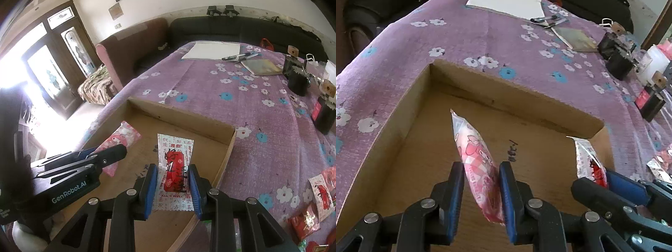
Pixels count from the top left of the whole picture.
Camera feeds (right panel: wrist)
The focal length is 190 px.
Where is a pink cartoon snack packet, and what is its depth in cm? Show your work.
Location: (475, 159)
Endpoints: (465, 171), (494, 162)
Size in the image = sqrt((494 - 465)^2 + (171 - 162)^2) = 30 px
True size: about 1.8 cm
Depth = focal length * true size / size in the image = 190 * 1.8 / 30 = 11.4 cm
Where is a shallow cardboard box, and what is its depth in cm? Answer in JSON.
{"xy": [515, 89], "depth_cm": 17.6}
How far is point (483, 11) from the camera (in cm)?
34.1
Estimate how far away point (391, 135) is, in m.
0.134
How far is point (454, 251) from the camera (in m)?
0.112
